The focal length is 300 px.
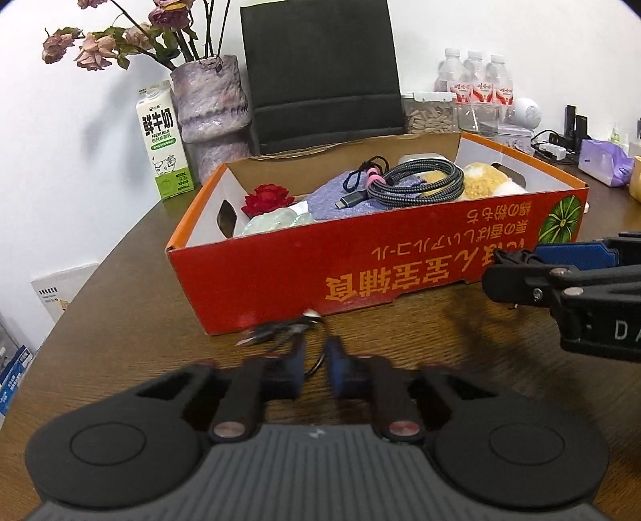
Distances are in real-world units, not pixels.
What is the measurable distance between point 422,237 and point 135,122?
670mm

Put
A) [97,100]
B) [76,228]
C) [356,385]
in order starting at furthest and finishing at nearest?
1. [76,228]
2. [97,100]
3. [356,385]

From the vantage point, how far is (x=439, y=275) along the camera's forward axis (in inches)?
7.49

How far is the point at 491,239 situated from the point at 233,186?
0.27 meters

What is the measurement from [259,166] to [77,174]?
24.02 inches

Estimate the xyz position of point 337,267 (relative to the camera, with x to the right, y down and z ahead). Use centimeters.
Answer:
(1.1, -0.1, 17.3)

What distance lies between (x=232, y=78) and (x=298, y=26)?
145 mm

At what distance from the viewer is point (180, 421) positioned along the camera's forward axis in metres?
0.06

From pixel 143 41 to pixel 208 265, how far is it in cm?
48.9

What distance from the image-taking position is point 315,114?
0.46 metres

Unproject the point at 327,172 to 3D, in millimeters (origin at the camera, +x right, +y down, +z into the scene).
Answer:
(12, -121, 365)

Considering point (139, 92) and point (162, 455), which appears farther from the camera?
point (139, 92)

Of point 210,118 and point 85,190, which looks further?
point 85,190

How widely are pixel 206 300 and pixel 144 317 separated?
9.8cm

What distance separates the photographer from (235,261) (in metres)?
0.16

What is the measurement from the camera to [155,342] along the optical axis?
0.20 meters

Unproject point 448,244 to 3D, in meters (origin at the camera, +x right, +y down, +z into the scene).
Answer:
(0.082, -0.015, 0.176)

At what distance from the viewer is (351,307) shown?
19.4 centimetres

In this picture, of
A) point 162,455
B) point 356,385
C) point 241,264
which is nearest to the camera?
point 162,455

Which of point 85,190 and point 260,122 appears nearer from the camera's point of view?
point 260,122

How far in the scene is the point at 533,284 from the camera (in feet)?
0.34

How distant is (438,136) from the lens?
353mm

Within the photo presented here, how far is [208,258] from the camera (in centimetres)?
15.8
